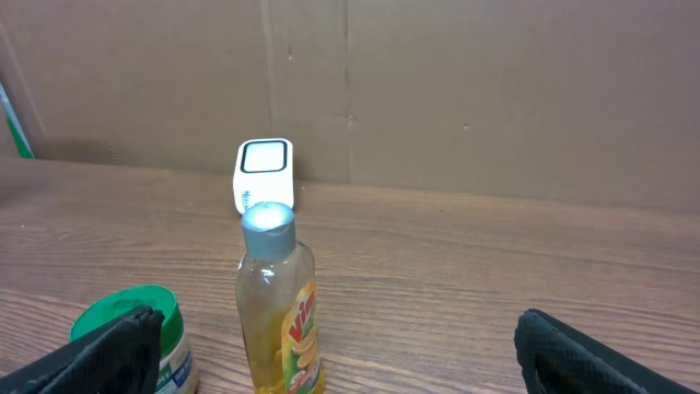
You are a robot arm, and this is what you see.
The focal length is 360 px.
How far is the fingertip position from the bottle at pixel x=276, y=278? Give it in mm.
=> 124 mm, roughly.
